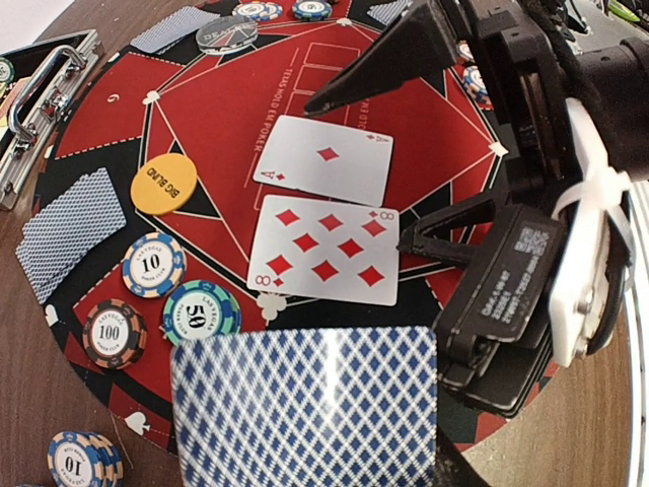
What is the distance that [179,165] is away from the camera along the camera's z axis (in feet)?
0.692

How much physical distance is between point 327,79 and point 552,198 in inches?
8.36

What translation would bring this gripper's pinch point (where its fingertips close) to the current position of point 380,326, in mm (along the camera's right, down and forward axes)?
(25, -13, 91)

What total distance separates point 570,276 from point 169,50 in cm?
35.8

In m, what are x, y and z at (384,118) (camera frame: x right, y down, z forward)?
(0.038, -0.102, 0.242)

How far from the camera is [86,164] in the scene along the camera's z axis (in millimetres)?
213

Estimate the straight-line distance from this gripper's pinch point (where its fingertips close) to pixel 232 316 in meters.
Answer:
0.097

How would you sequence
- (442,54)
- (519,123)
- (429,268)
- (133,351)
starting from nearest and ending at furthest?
(442,54) → (519,123) → (133,351) → (429,268)

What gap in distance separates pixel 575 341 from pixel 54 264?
0.899 feet

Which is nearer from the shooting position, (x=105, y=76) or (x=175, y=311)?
(x=175, y=311)

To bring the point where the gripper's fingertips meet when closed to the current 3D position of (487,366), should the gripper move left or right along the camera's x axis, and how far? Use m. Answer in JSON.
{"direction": "right", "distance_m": 0.033}

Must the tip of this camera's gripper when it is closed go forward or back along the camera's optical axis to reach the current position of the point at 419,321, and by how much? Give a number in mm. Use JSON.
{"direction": "forward", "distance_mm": 93}

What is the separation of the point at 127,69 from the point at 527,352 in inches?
14.50

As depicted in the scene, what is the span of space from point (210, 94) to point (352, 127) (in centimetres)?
11.9

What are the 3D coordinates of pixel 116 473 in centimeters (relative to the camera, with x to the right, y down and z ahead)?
(-12.0, 12.1, 13.4)

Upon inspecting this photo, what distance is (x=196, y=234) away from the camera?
0.197 meters

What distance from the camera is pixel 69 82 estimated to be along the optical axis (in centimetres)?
23.3

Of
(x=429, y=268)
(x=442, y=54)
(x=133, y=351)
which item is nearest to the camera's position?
(x=442, y=54)

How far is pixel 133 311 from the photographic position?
0.166 metres

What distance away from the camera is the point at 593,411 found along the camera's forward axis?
0.555 ft

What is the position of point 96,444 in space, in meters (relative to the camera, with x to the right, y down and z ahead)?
(-0.129, 0.104, 0.135)

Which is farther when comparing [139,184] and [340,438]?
[139,184]

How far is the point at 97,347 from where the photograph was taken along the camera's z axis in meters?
0.156

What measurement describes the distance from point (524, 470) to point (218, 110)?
1.069 feet

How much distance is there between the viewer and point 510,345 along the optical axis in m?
0.068

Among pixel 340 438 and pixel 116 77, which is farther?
pixel 116 77

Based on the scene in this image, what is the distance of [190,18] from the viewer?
11.34 inches
